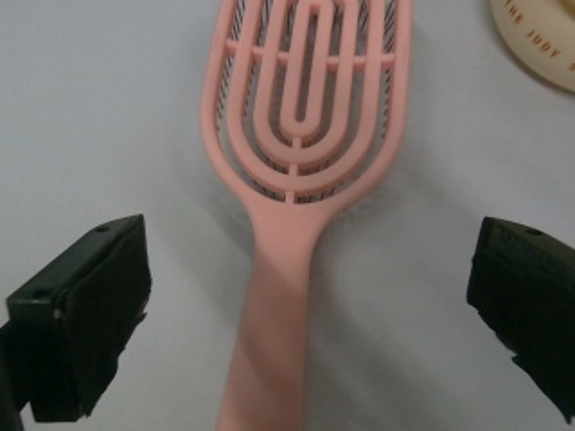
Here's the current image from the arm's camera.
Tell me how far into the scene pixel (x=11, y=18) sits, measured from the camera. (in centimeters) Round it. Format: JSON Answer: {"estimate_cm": 19}
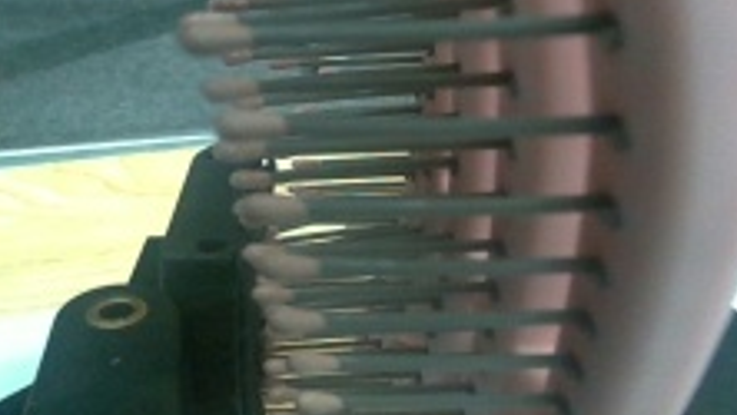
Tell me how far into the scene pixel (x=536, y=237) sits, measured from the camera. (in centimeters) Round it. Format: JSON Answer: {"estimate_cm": 6}
